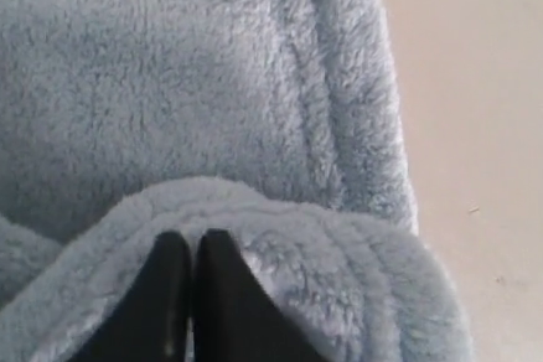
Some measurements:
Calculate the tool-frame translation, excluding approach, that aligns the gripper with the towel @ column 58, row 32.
Left 0.033 meters, up 0.039 meters.
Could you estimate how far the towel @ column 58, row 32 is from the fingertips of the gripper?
0.066 meters.
